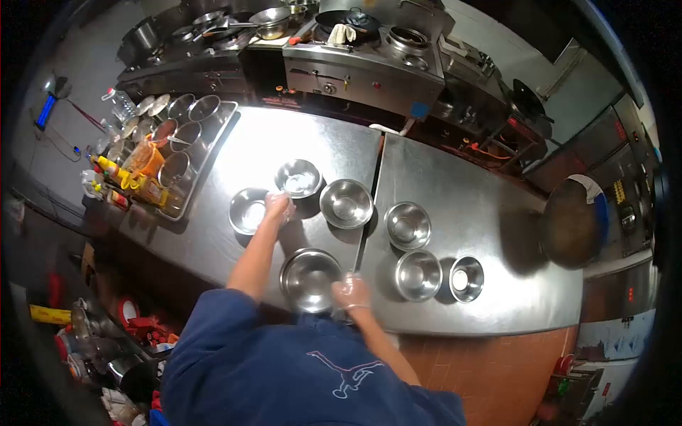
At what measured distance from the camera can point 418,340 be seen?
1410 mm

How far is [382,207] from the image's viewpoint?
0.774 m

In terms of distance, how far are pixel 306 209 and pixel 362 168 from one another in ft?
0.894

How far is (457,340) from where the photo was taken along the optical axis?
141.5 cm

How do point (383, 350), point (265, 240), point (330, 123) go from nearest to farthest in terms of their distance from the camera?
1. point (383, 350)
2. point (265, 240)
3. point (330, 123)

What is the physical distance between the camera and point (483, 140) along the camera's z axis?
1.882 metres

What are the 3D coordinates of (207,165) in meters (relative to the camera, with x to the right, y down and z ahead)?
(-0.529, -0.214, 0.759)

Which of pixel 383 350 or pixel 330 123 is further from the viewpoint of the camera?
pixel 330 123

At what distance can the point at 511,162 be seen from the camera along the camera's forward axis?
1.888 metres

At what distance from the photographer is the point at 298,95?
1.781 metres

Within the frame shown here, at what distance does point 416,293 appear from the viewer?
663 mm

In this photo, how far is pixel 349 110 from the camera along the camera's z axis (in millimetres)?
1701

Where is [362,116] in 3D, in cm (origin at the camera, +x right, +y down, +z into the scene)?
(21.7, -86.5, 171.9)

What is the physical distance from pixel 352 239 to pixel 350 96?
1.312 meters

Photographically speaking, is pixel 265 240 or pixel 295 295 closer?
pixel 265 240

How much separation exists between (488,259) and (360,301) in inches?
24.95

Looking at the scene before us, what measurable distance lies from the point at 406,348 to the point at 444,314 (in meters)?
1.025

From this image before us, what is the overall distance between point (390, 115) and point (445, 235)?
129.2cm

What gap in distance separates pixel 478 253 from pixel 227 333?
89.9 cm

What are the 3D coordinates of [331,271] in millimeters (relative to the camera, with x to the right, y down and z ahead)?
(-17, 164, 640)

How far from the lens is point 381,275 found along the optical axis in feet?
2.249

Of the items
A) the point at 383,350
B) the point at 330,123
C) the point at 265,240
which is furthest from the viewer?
the point at 330,123
